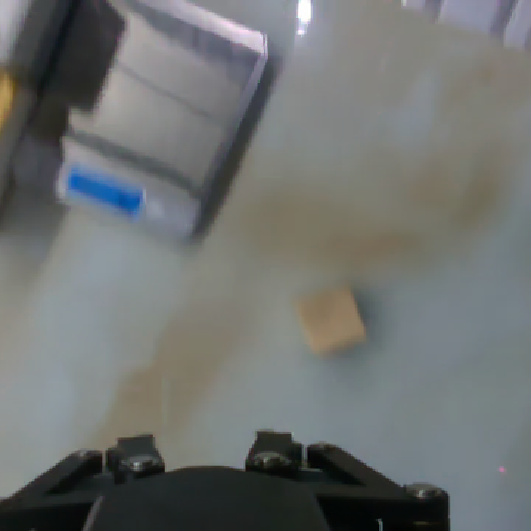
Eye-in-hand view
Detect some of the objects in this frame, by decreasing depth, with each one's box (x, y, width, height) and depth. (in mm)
1. black plastic object: [40, 0, 85, 111], 361 mm
2. small wooden cube: [296, 288, 70, 67], 359 mm

